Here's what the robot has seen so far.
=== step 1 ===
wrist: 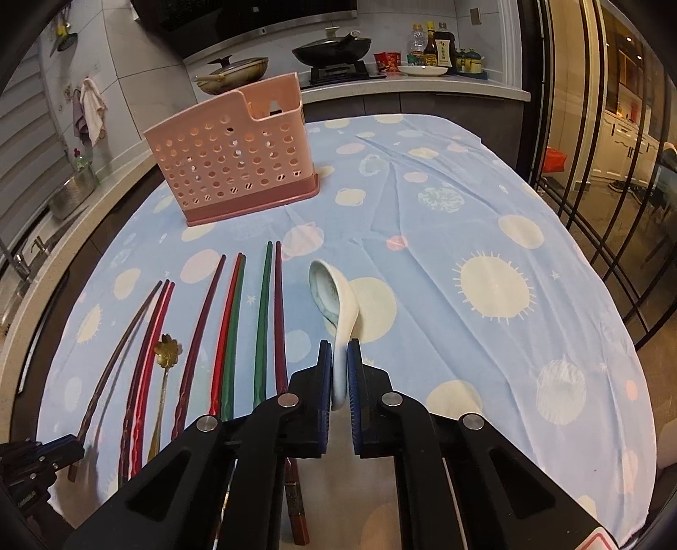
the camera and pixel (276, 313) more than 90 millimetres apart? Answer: Yes.
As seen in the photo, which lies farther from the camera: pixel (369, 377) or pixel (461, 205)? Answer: pixel (461, 205)
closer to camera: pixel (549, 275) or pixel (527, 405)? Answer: pixel (527, 405)
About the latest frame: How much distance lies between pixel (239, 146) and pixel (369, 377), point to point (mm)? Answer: 256
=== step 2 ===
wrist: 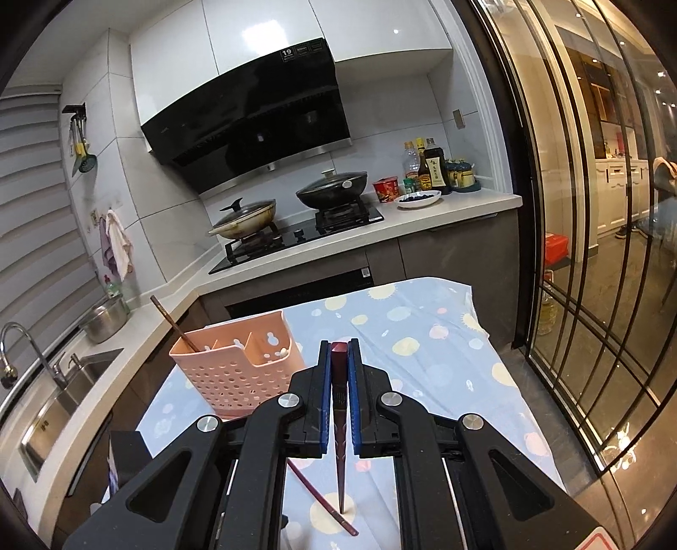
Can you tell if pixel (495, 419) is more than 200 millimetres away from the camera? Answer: Yes.
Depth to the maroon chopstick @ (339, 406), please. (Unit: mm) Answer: 113
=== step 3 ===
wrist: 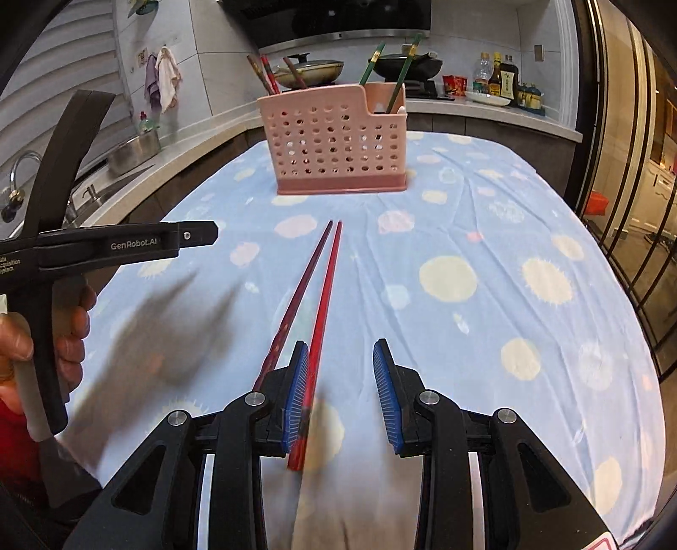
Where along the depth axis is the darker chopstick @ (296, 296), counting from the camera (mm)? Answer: 213
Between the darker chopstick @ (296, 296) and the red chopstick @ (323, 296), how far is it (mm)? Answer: 23
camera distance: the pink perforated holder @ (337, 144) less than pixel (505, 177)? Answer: Yes.
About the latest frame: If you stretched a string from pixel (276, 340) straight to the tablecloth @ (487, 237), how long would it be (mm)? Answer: 227
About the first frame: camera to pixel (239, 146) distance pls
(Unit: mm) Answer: 232
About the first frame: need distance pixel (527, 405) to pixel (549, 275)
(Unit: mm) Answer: 118
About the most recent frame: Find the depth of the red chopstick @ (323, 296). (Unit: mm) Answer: 208
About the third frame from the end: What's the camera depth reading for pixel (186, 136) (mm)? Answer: 211
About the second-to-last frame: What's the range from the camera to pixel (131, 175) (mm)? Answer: 761
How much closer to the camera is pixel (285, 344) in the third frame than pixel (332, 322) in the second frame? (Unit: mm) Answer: 368
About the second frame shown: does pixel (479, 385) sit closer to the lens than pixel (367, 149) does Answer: Yes.
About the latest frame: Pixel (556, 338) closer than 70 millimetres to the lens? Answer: No.
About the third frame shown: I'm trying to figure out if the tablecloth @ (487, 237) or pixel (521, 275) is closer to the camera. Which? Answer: pixel (521, 275)
